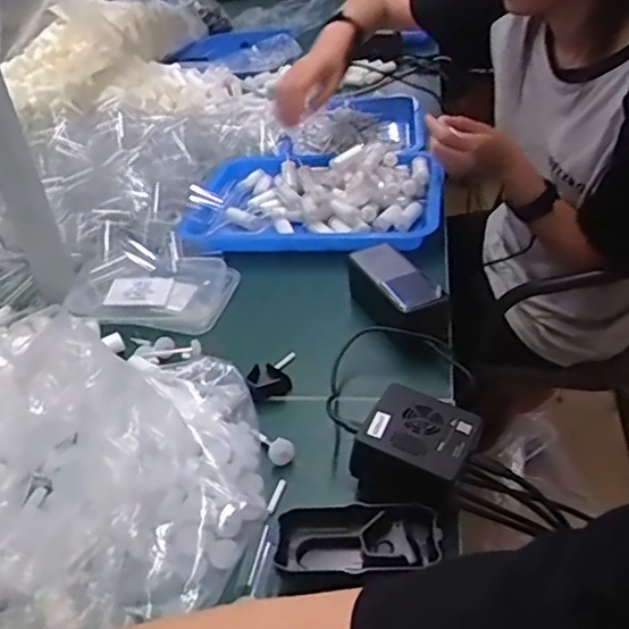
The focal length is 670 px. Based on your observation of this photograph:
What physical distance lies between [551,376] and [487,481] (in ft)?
2.249

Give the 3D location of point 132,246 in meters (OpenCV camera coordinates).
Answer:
(-0.218, -0.081, 0.804)

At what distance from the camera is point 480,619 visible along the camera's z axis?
25.6 cm

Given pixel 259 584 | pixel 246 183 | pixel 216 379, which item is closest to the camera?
pixel 259 584

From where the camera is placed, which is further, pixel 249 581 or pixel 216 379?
pixel 216 379

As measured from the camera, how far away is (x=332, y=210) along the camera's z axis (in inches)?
33.61

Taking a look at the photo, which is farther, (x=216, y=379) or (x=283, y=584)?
(x=216, y=379)

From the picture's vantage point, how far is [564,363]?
1.117 m

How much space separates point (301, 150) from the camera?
3.453ft

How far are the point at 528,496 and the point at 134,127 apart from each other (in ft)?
2.521

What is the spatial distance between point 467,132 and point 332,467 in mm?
496

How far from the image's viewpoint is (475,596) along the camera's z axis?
10.16 inches

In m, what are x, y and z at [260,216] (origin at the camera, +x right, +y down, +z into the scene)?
(-0.073, -0.132, 0.906)

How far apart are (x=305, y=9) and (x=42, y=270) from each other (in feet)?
4.248

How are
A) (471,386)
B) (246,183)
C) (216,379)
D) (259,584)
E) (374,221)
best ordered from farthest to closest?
1. (471,386)
2. (246,183)
3. (374,221)
4. (216,379)
5. (259,584)

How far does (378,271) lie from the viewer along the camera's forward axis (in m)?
0.689

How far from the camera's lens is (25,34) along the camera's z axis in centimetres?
150.7

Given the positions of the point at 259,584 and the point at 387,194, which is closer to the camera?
the point at 259,584

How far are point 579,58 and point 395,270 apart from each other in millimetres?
403

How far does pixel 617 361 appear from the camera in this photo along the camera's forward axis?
3.629ft

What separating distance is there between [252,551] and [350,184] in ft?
1.782

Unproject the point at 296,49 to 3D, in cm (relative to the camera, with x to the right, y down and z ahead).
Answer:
(-3.9, -58.4, 148.2)

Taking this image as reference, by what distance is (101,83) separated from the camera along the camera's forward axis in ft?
3.990
